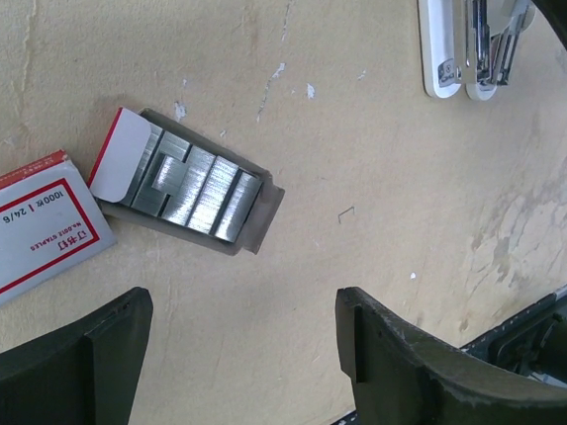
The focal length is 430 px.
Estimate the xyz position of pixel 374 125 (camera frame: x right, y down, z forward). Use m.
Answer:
(0.053, -0.051, 0.251)

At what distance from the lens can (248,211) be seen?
205 millimetres

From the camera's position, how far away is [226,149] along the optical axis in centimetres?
19.3

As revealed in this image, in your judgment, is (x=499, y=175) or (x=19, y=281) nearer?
(x=19, y=281)

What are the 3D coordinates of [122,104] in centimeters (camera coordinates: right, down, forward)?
(-6.4, -4.3, 16.7)

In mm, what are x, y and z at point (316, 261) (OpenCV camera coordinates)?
(19, 29, 251)

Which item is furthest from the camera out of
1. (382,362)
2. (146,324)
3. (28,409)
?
(146,324)

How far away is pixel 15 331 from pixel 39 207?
0.058 m

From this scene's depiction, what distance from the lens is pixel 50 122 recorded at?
0.503 feet

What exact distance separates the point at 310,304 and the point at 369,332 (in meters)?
0.148

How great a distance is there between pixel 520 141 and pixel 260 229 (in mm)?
262

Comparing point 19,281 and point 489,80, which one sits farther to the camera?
point 489,80

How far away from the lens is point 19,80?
0.475 feet

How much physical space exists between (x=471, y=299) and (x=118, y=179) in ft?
1.076

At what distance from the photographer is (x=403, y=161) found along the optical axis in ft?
0.900

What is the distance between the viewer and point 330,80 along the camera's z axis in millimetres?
224

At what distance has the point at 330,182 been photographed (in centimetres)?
24.2

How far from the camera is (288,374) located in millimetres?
263

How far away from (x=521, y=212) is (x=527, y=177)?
33 millimetres

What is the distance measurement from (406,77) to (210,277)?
16.3 cm

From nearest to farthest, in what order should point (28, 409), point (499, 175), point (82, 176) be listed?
point (28, 409) → point (82, 176) → point (499, 175)

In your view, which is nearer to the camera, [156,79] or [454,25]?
[156,79]

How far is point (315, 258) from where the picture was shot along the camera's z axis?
0.251 metres
